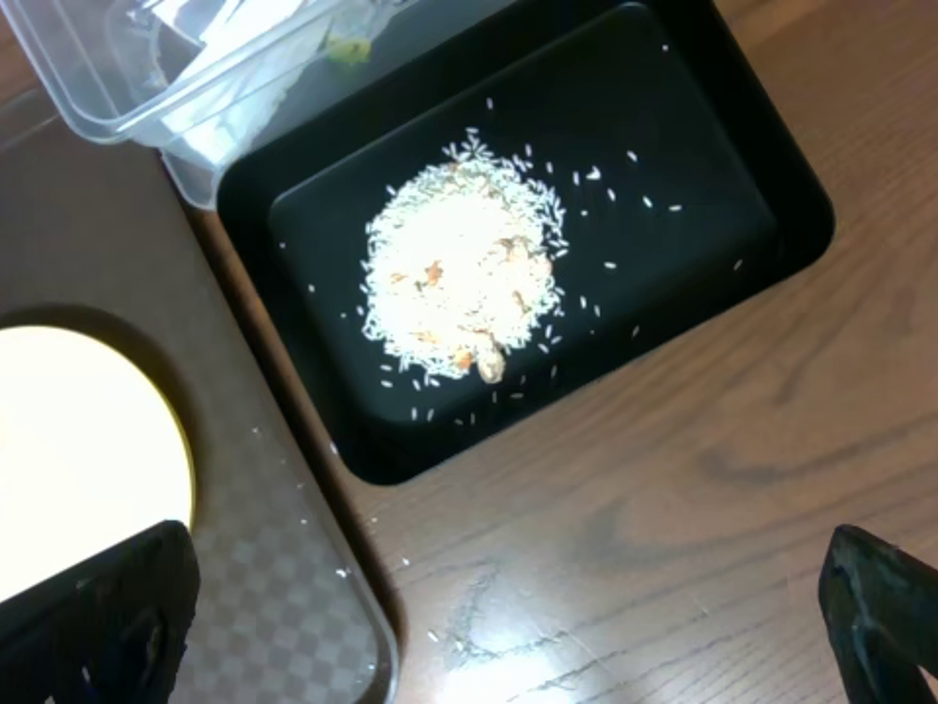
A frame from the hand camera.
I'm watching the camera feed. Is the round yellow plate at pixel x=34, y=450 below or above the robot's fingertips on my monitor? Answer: Above
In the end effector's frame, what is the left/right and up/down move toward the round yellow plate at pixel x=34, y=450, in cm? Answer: left: 27.1, down: 13.3
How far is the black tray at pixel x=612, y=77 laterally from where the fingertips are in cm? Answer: right: 6.0
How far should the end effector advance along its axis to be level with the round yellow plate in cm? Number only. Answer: 23.2
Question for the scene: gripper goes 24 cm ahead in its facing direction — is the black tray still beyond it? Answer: Yes
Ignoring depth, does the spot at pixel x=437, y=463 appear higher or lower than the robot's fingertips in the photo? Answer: Higher
